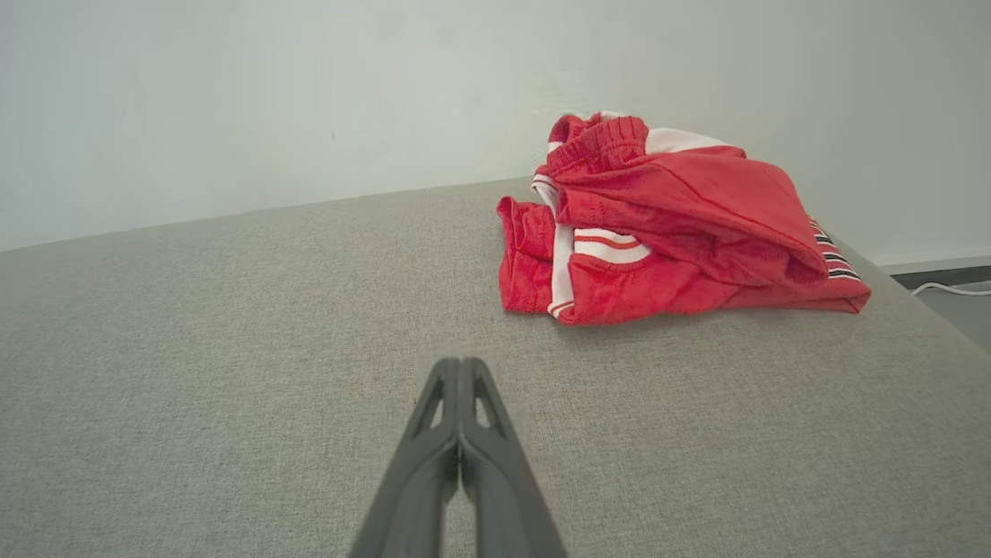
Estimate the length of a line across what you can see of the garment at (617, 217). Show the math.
Actual size ~ 18.0 cm
Edge pixels: (503, 222), (803, 209)
Apparent size = sqrt((803 - 503)**2 + (222 - 209)**2) = 300 px
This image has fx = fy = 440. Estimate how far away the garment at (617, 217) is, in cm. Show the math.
Distance = focal length * actual size / apparent size = 440 * 18.0 / 300 = 26.4 cm
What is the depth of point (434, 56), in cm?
53.1
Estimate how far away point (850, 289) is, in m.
0.252
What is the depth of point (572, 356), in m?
0.244
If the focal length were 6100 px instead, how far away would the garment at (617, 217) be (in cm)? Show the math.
Distance = focal length * actual size / apparent size = 6100 * 18.0 / 300 = 366.0 cm
